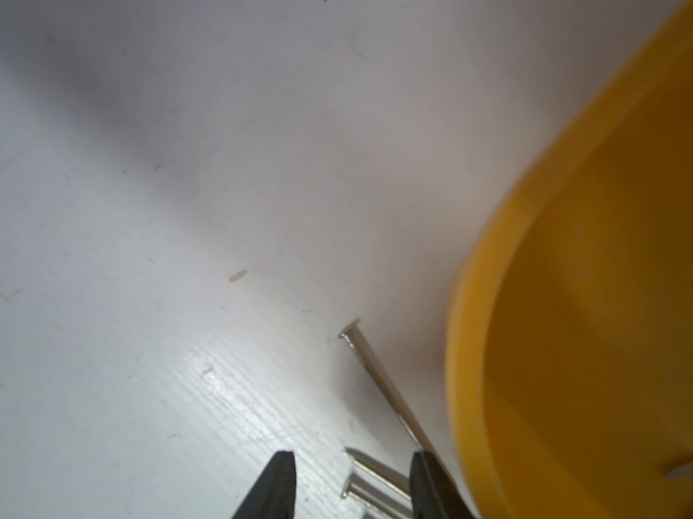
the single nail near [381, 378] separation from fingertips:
3.2 cm.
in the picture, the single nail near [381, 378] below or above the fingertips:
Above.
